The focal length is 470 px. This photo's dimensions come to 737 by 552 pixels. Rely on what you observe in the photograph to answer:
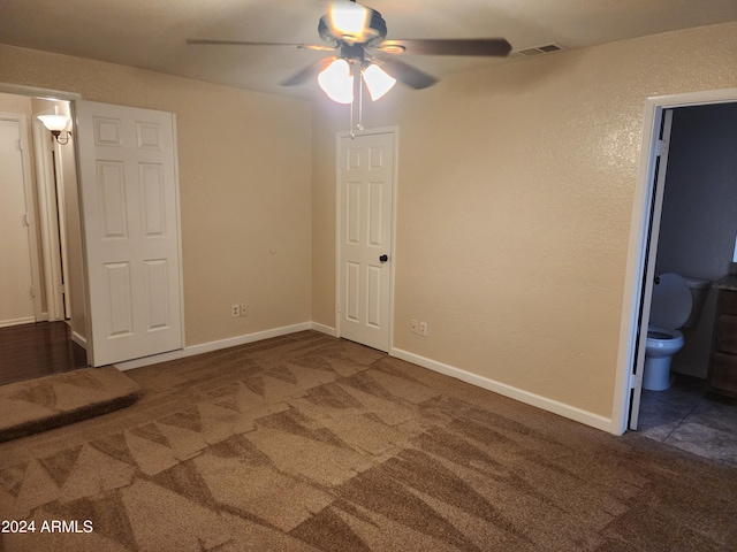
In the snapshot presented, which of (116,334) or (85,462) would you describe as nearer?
(85,462)

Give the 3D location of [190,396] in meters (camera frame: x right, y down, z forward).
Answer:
(-1.33, 0.90, 3.50)

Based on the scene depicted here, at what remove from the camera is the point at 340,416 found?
3221 millimetres

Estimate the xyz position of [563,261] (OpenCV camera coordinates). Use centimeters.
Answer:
(134, -10, 322)

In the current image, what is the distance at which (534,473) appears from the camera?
2604mm

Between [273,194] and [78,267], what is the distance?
188 centimetres

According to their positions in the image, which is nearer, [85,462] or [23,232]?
[85,462]

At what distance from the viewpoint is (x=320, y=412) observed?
10.8 feet

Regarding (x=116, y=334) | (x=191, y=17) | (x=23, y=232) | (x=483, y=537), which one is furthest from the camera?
(x=23, y=232)

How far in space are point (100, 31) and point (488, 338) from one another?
11.1ft

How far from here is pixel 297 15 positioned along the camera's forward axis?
8.23ft

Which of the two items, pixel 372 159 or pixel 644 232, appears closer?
pixel 644 232

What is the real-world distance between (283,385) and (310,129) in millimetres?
2748

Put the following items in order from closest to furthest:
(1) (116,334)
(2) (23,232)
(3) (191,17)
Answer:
(3) (191,17)
(1) (116,334)
(2) (23,232)

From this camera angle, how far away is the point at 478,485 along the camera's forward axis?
247 cm

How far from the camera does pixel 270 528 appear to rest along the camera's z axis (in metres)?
2.13

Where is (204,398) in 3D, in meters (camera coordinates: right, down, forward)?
(-1.21, 0.91, 3.46)

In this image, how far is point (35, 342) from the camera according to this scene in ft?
14.9

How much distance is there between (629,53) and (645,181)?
772 mm

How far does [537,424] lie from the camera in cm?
317

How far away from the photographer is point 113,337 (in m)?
3.87

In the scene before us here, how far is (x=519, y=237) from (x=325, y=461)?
80.9 inches

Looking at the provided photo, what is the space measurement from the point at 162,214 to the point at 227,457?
2.26 m
